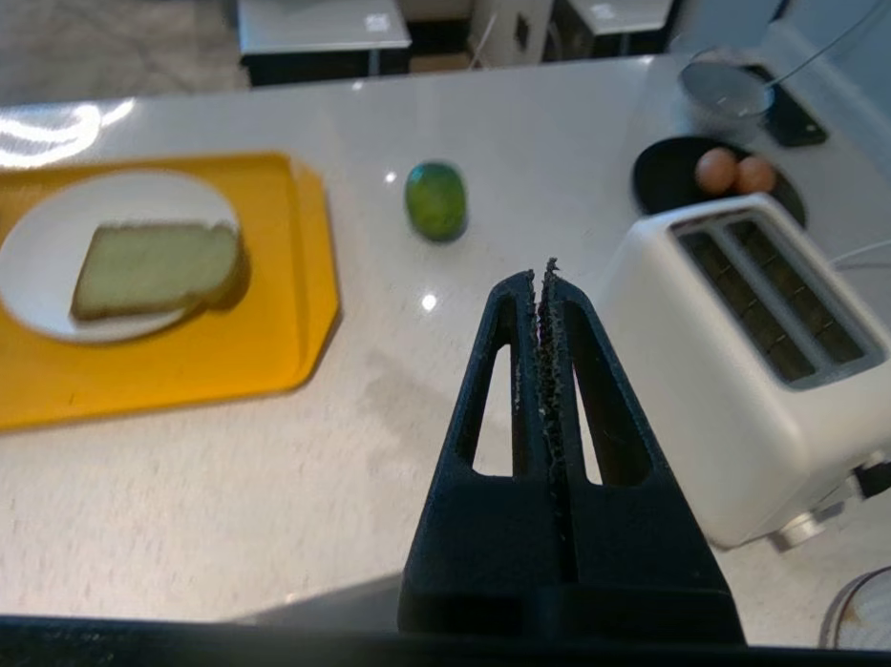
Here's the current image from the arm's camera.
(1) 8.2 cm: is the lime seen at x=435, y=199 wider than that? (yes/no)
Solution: No.
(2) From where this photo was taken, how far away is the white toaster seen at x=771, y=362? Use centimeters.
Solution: Approx. 38.7 cm.
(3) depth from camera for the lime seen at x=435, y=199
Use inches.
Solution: Approx. 23.4 in.
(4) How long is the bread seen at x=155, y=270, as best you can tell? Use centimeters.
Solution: Approx. 13.9 cm.
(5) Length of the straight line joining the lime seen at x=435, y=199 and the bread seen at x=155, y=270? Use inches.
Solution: Approx. 10.2 in.
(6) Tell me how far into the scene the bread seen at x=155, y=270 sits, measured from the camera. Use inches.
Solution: Approx. 21.0 in.
